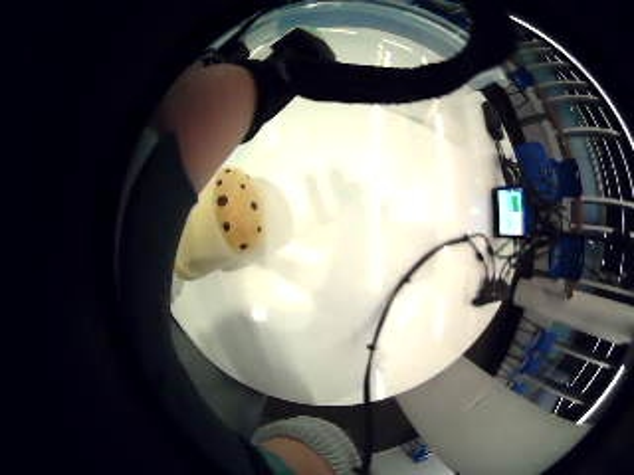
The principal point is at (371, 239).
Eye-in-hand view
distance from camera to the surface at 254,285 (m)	0.159
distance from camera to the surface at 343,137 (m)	0.193
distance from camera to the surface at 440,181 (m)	0.258
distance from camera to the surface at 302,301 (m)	0.181
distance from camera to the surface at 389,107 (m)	0.219
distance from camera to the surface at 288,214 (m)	0.173
